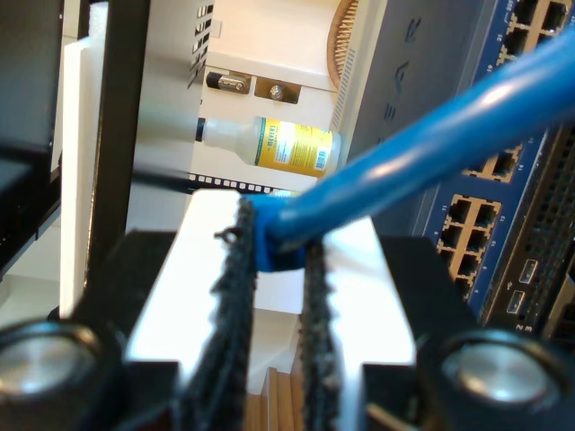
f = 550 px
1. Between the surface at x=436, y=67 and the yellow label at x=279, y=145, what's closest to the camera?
the surface at x=436, y=67
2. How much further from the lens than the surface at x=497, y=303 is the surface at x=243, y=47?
226.0 cm
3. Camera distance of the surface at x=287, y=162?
73.9 cm
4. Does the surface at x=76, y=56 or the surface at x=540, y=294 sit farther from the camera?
the surface at x=540, y=294
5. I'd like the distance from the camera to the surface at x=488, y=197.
27.7 cm
